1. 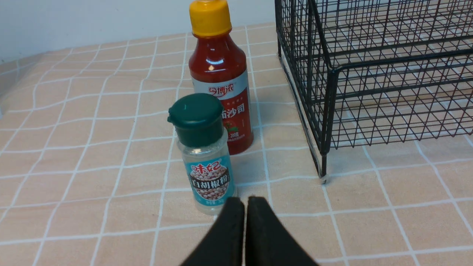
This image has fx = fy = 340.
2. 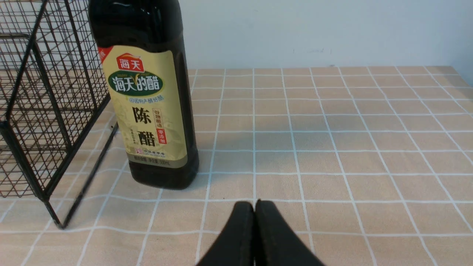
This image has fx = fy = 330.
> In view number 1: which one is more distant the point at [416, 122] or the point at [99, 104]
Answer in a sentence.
The point at [99, 104], it's more distant.
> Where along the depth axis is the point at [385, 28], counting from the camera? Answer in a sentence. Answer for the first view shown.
It's about 49.1 centimeters away.
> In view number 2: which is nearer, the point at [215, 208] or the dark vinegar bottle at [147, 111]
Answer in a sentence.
That would be the dark vinegar bottle at [147, 111].
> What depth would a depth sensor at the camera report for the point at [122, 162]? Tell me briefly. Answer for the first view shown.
34.7 centimeters.
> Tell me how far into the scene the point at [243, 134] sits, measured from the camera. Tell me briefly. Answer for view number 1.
Somewhere near 33.0 centimeters.
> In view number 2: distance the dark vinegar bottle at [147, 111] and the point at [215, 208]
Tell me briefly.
About 11.4 centimeters apart.
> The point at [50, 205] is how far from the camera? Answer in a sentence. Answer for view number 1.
I'd say 31.2 centimeters.
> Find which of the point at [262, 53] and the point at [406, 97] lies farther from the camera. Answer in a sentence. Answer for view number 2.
It would be the point at [262, 53].
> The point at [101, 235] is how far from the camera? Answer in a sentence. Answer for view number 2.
Its depth is about 29.9 centimeters.
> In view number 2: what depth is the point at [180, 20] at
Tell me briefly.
Approximately 24.7 centimeters.
